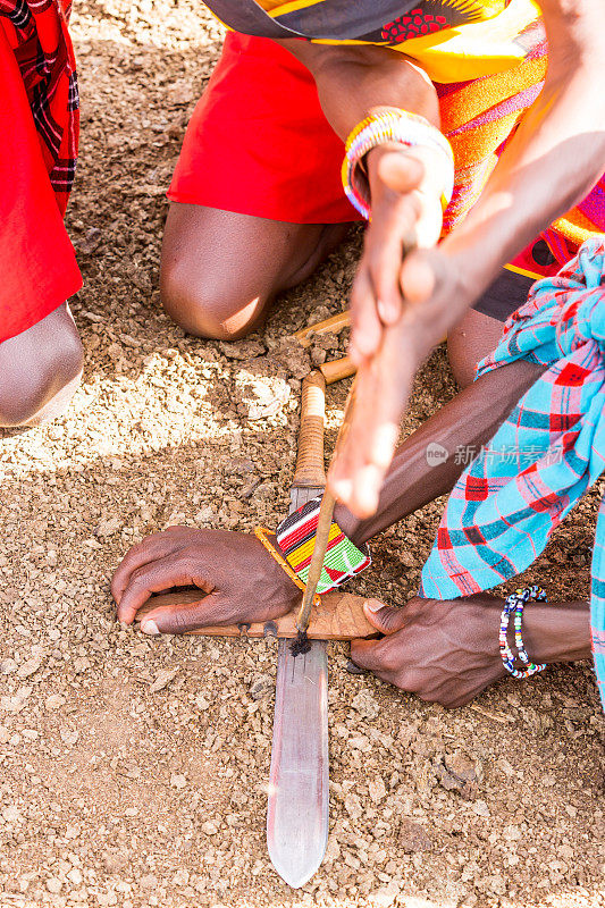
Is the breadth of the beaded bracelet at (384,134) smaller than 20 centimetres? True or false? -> True
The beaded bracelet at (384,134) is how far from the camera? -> Around 93.3 centimetres
